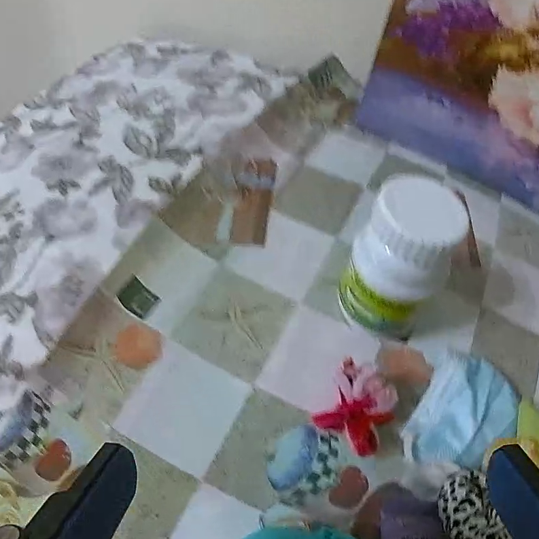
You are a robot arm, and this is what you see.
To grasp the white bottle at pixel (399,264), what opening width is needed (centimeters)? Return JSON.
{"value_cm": 5.5}

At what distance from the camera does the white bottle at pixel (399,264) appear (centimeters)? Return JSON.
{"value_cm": 21.4}

